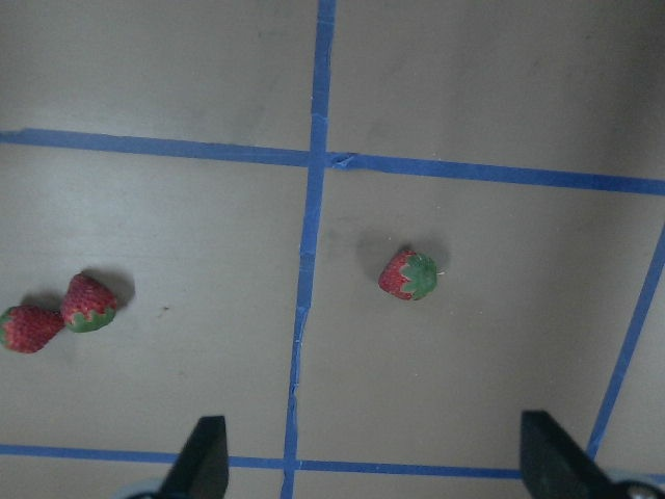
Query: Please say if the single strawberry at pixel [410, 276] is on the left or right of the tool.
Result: My answer: right.
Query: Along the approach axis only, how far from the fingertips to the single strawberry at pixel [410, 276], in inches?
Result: Something like 5.4 in.
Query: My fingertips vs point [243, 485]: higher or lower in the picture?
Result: The fingertips are higher in the picture.
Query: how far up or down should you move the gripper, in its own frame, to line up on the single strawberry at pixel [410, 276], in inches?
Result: The gripper should go 1.1 in up.
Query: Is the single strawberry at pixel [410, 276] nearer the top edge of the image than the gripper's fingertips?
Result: Yes.
